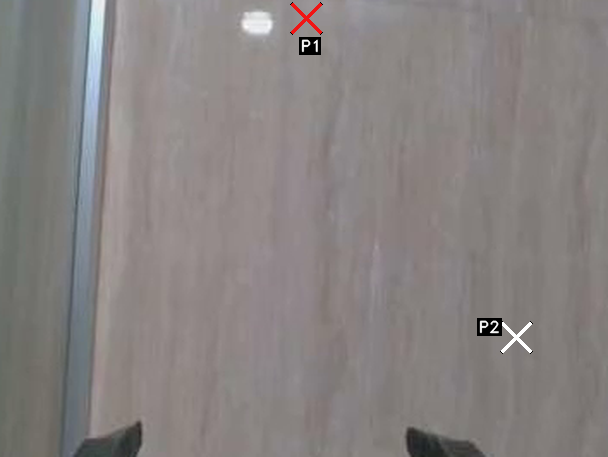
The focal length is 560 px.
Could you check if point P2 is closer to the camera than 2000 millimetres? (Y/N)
Y.

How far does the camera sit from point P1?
About 908 millimetres.

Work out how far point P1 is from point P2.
About 502 millimetres.

